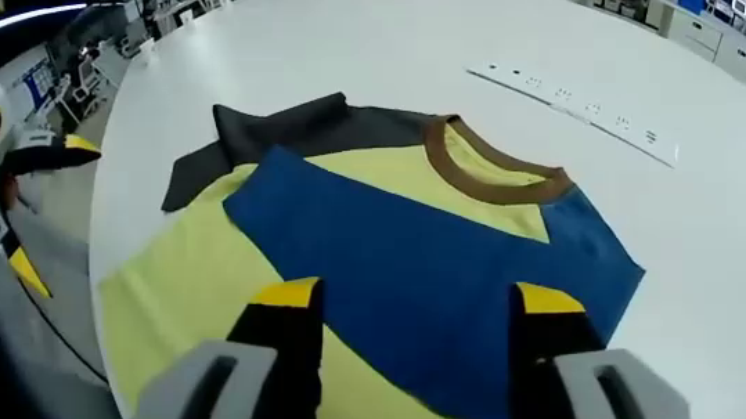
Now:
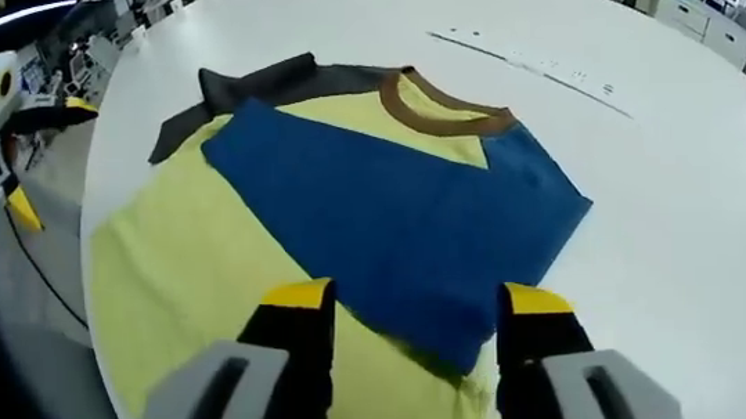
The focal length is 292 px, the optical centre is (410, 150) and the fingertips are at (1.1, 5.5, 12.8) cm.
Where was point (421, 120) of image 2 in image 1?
[474, 184]
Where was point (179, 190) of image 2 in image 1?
[197, 247]
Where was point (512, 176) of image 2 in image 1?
[571, 247]
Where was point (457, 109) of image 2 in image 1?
[512, 170]
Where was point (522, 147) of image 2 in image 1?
[579, 213]
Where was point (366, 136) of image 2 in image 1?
[416, 203]
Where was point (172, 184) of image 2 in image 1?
[189, 240]
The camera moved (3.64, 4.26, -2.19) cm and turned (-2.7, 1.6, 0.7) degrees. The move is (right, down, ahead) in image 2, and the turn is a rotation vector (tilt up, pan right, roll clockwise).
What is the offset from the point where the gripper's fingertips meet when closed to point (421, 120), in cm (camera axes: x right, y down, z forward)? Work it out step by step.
Same point in image 1: (474, 184)
Lens distortion: small
Corrected for the turn = (474, 184) rotated by (2.7, -1.6, -0.7) degrees = (466, 169)
Disparity in y = 169 - 120 = 49 px
Pixels from centre = 169 - 150 = 19 px
Depth = (focal length * move down - pixels from centre * move ahead) / disparity = (292 * 4.26 - 19 * (-2.19)) / 49 = (1243.92 - (-41.61)) / 49 = 1285.53 / 49 = 26.2 cm
Right of the camera = (x - centre x) * depth / focal length = (421 - 410) * 26.2 / 292 = 1.0 cm
Down from the camera = (y - centre y) * depth / focal length = (120 - 150) * 26.2 / 292 = -2.7 cm
From the fingertips = (right, down, depth) - fingertips = (1.0, -2.7, 26.2) - (1.1, 5.5, 12.8) = (-0.1, -8.2, 13.4) cm
Between the fingers? no
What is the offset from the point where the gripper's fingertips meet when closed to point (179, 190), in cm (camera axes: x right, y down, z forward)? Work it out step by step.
Same point in image 1: (197, 247)
Lens distortion: too large to triangulate
Depth by eye: about 21.6 cm
Right of the camera: about -22.5 cm
Down from the camera: about 3.8 cm
From the fingertips = (right, down, depth) - fingertips = (-22.5, 3.8, 21.6) - (1.1, 5.5, 12.8) = (-23.6, -1.7, 8.8) cm
Between the fingers? no
